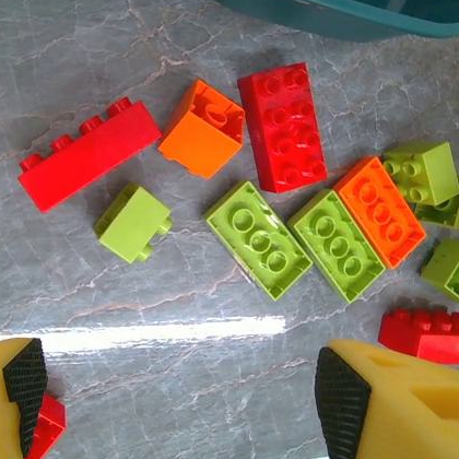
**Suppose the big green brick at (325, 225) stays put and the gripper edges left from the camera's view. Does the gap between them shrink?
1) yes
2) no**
2)

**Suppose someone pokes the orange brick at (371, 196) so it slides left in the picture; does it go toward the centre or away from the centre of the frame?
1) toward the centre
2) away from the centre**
1)

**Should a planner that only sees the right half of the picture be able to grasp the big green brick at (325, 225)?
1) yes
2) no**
1)

